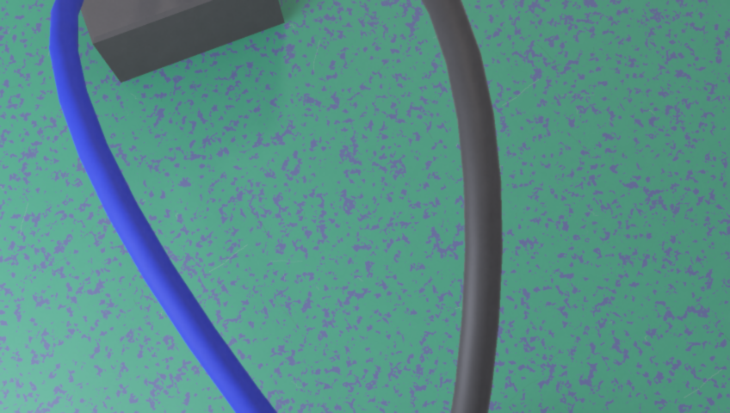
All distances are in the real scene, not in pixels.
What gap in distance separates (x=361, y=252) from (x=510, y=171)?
3.24 inches

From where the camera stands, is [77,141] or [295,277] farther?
[295,277]

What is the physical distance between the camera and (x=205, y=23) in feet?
2.094

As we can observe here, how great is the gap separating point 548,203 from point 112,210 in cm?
30.0

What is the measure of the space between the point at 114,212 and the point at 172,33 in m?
0.249

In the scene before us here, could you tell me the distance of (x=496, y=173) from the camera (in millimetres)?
364

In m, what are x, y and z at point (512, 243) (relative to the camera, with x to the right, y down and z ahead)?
(0.071, 0.018, 0.650)

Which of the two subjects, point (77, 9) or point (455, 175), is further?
point (455, 175)

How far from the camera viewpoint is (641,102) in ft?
2.172

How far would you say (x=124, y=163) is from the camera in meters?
0.665

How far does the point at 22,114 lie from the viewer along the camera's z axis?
0.672 m

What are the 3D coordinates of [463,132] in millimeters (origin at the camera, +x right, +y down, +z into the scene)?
(27, -20, 368)

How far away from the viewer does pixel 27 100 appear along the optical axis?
67.4 cm

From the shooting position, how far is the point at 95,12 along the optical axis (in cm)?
61.4

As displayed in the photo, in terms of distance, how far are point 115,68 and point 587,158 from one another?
0.764 ft

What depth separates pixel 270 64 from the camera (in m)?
0.673

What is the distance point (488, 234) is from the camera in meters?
0.360

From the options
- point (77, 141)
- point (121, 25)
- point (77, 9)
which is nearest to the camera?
point (77, 141)

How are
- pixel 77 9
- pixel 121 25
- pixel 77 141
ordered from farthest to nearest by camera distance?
1. pixel 121 25
2. pixel 77 9
3. pixel 77 141

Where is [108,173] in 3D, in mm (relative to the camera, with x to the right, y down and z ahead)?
(-78, -10, 408)

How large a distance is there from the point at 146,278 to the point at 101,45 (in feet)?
0.814

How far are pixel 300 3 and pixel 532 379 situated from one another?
21.9cm
